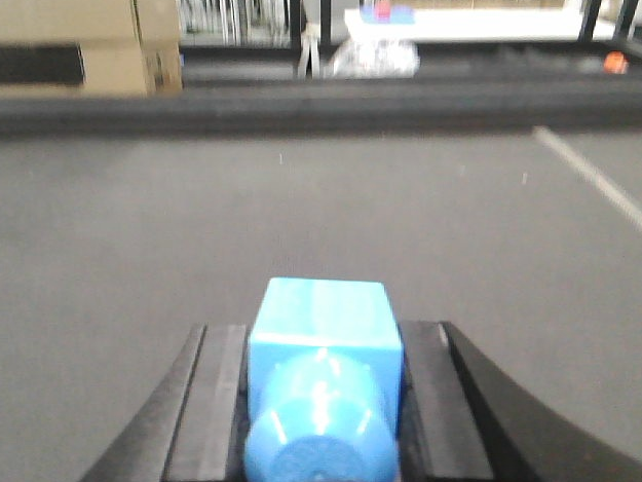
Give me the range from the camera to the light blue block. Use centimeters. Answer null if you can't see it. 10.8 cm
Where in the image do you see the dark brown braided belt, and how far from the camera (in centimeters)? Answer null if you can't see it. null
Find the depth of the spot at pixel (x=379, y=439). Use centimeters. 8.5 cm
